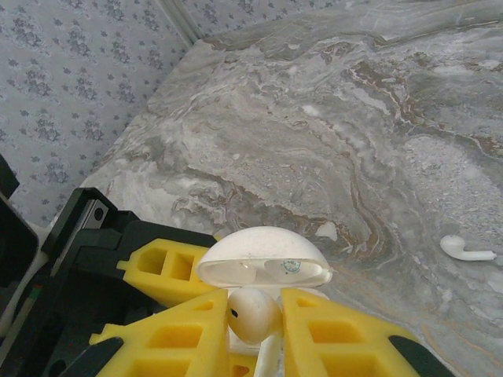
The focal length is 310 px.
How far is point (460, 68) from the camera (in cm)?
31.5
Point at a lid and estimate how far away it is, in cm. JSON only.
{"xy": [261, 255], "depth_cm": 9.5}
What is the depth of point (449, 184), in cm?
25.3
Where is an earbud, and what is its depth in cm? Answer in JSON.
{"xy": [451, 243], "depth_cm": 22.4}
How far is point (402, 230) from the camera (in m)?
0.25
